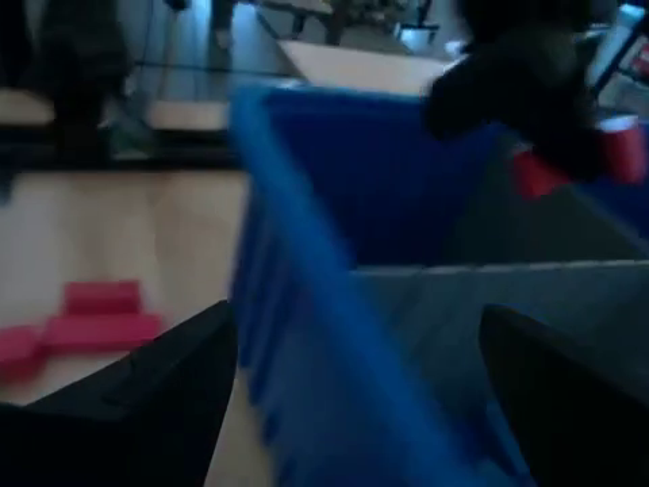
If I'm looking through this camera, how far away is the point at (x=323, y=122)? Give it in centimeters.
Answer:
31.8
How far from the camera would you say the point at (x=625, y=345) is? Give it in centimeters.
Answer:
31.7
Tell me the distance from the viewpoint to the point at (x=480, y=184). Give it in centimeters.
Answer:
41.8
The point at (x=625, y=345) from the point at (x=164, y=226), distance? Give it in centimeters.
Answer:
43.5
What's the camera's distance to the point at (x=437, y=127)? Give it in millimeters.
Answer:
215
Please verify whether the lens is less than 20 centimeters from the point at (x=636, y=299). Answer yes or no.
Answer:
No.
